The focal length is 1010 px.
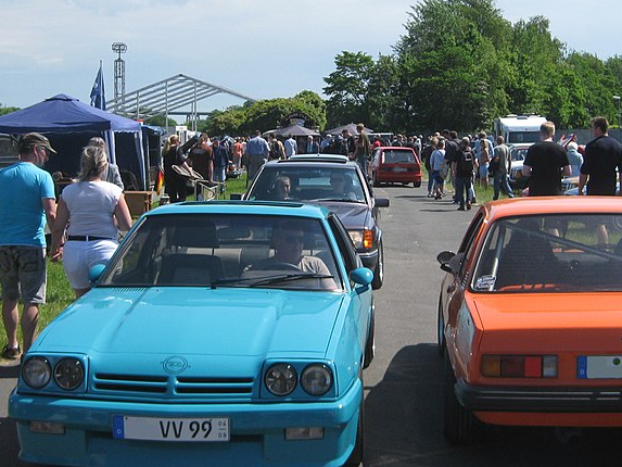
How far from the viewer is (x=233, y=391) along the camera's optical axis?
4905mm

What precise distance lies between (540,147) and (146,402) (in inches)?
390

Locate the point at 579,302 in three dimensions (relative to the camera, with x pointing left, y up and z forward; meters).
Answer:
(-1.47, -0.38, 5.47)

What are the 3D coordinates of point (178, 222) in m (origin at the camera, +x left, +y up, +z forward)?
(0.85, 0.08, 6.55)

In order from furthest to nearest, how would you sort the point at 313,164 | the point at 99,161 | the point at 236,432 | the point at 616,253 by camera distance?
the point at 313,164
the point at 99,161
the point at 616,253
the point at 236,432

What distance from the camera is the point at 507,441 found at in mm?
6016

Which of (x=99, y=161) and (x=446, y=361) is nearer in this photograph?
(x=446, y=361)

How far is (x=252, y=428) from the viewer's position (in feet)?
15.7

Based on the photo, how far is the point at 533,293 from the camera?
225 inches

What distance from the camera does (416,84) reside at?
68411mm

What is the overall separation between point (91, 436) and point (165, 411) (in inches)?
15.9

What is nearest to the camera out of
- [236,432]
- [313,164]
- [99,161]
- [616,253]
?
[236,432]

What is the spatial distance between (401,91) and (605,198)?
66.7 m

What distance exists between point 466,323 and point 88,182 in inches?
139

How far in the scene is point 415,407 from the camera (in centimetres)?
674

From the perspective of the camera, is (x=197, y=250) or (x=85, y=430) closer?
(x=85, y=430)

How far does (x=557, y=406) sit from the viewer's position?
4961 mm

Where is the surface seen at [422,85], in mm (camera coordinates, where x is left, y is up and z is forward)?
(-7598, 10075, 67766)

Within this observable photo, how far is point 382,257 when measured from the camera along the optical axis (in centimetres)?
1356

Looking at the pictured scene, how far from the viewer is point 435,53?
68476 mm

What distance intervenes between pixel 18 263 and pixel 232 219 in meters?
2.21

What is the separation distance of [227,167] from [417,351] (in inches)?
1358
